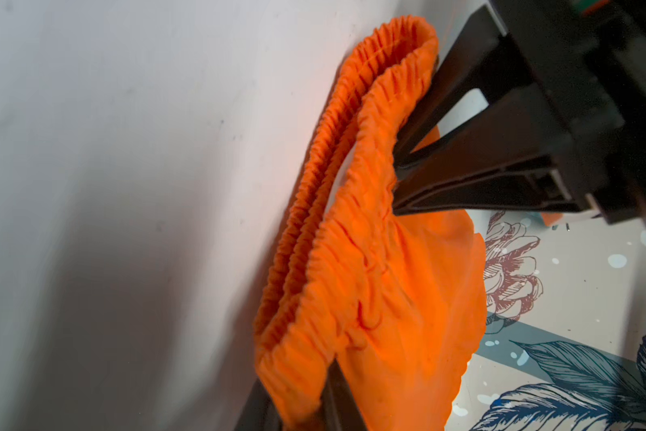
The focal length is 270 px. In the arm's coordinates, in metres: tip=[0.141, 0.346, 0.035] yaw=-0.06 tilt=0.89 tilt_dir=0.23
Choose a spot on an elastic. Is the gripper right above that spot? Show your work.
Elastic: at (329, 225)
Going straight down, the gripper lands at: (251, 334)
Error right in the picture ≈ 0.013 m
Error up in the picture ≈ 0.047 m
Picture right, in the arm's axes = (cos(yaw), sin(yaw)) = (cos(-0.06), sin(-0.06)) = (0.998, -0.060)
Picture up, in the arm's axes = (-sin(yaw), cos(yaw)) = (0.060, 0.998)
Move = error right * picture right + error up * picture up = 0.013 * (0.998, -0.060) + 0.047 * (0.060, 0.998) = (0.016, 0.046) m
Goal = tip + move = (0.141, 0.346) + (0.016, 0.046) = (0.157, 0.392) m
Length of the move = sqrt(0.016^2 + 0.046^2) = 0.049 m
Lined up (within 0.02 m)? 0.049 >= 0.02, so no
